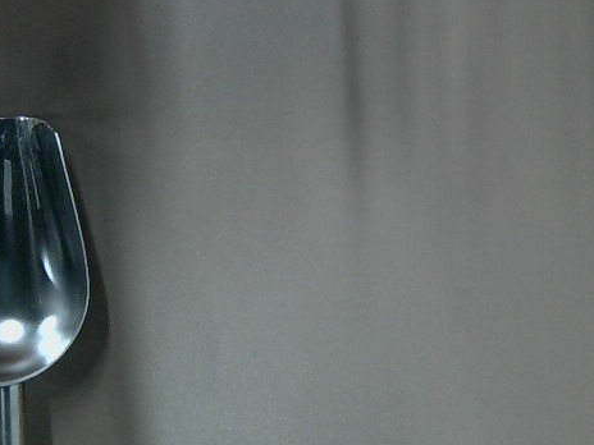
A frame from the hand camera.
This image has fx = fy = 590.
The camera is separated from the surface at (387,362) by 338 mm.
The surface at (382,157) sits 333 mm from the camera.
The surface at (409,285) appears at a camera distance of 337 mm.
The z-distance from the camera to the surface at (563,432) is 348 mm.
